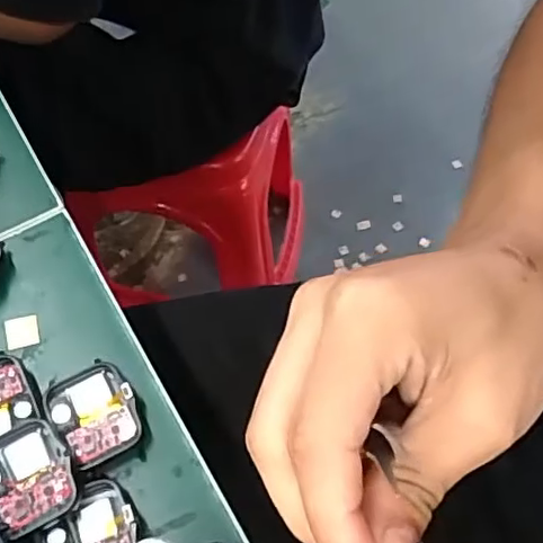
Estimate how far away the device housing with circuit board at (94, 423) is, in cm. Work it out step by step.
Edge pixels: (76, 375), (117, 456)
Physical size ≈ 4.1 cm
Size in the image = √((117 − 76)² + (456 − 375)²) = 91 px
Focal length ≈ 660 px
Distance from the camera = focal length × physical size ÷ size in the image = 660 × 4.1 ÷ 91 = 29.7 cm
